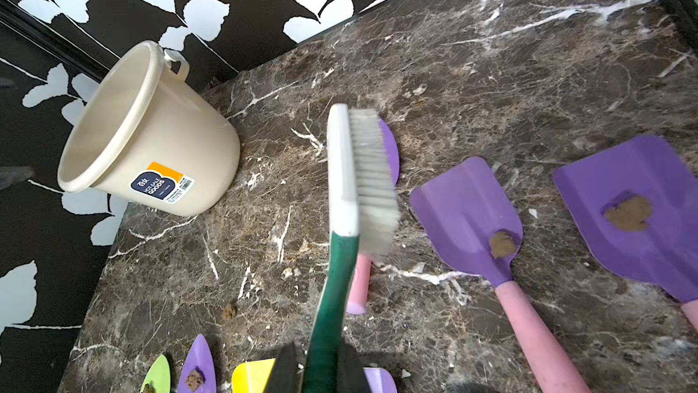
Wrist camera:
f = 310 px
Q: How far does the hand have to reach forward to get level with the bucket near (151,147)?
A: 28.6cm.
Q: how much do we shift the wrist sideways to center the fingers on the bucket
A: Left by 19.9cm.
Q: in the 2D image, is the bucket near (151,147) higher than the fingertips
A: Yes.
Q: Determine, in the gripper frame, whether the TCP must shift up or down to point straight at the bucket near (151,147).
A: Down.
